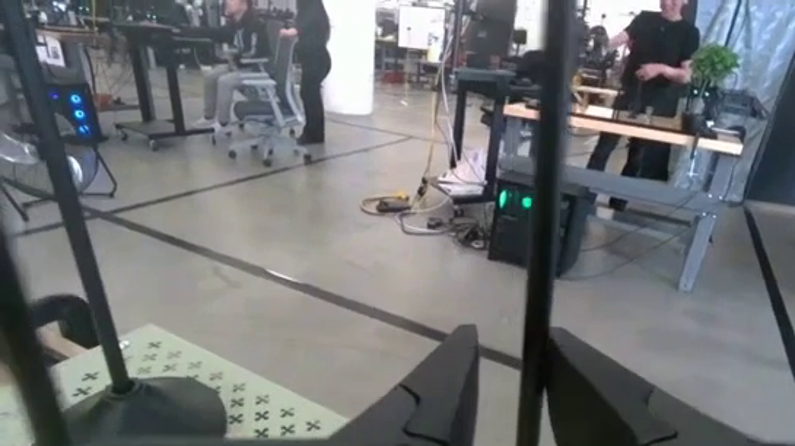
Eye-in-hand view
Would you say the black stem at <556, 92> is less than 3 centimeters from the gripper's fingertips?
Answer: Nope
